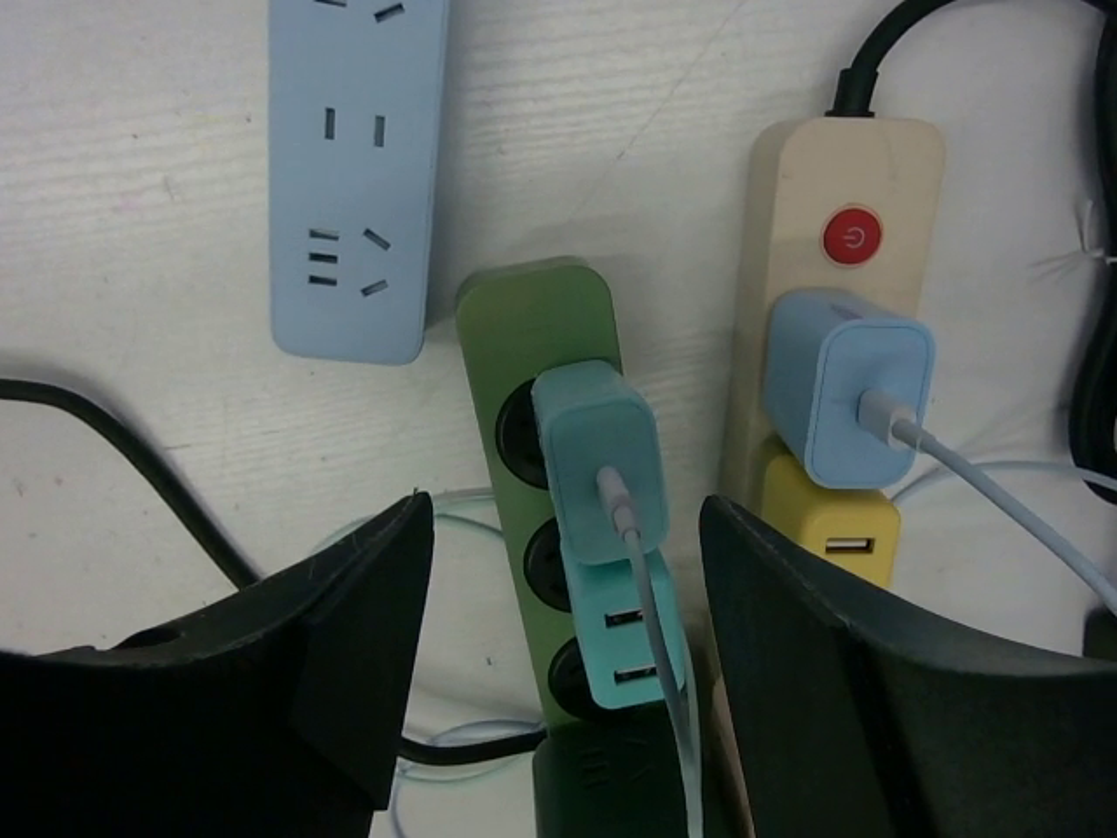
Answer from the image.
In this wrist-camera shot, is the light blue power strip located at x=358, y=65 to the right or the left of the red switch?
A) left
B) right
A
Against the red switch, is the light blue power strip down or up in the picture?
A) down
B) up
B
From this view, does the red switch appear wider than 3 centimeters?
A) Yes
B) No
B
